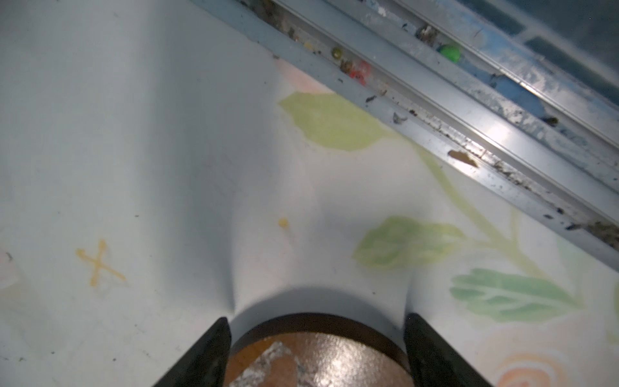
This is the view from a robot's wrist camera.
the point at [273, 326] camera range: 0.100 m
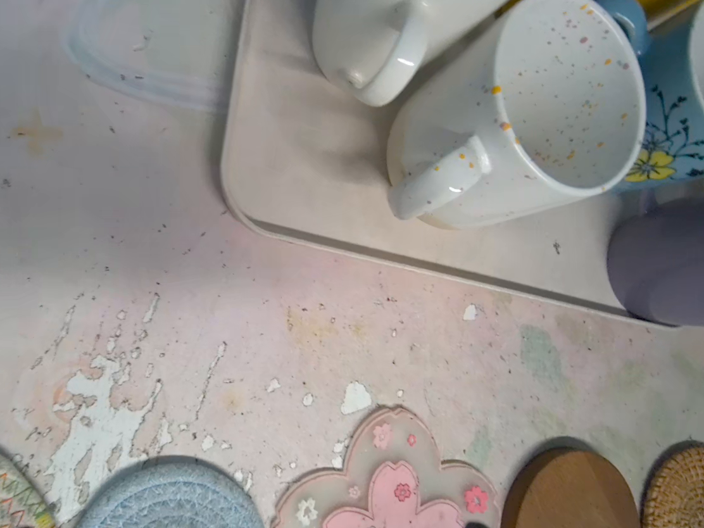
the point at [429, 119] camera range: 0.247 m
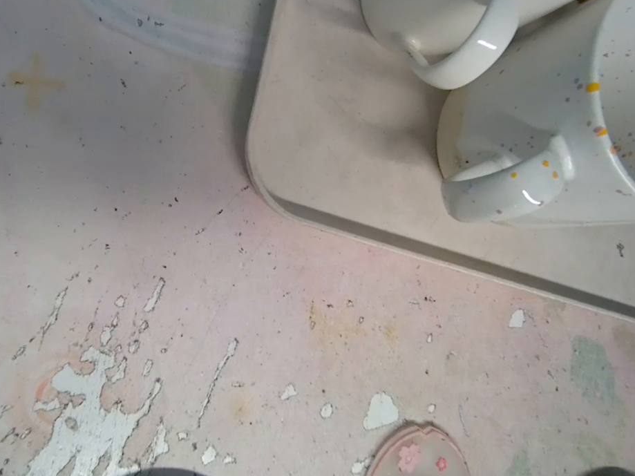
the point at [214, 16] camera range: 0.229 m
